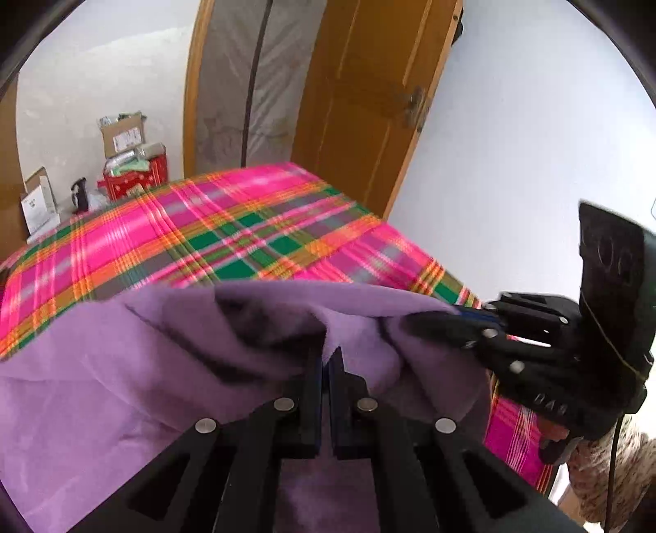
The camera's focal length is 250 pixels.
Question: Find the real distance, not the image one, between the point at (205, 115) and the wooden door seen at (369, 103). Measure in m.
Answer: That's roughly 0.970 m.

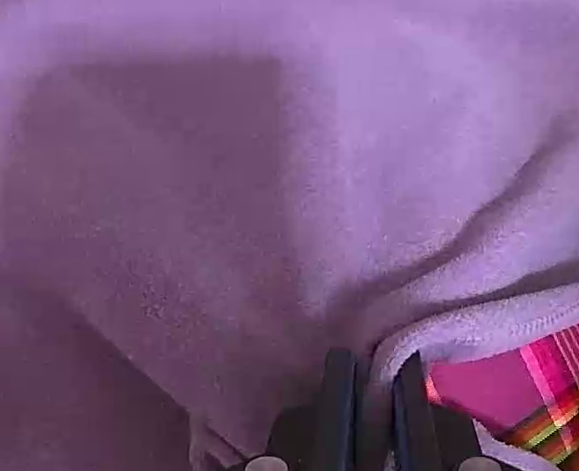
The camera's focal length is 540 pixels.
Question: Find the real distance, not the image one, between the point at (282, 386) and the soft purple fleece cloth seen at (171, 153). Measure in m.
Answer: That's roughly 0.072 m.

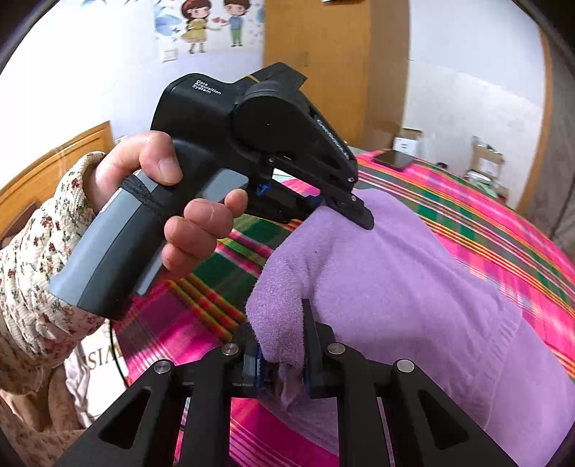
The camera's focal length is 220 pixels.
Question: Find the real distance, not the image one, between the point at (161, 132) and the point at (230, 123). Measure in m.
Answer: That's roughly 0.036 m.

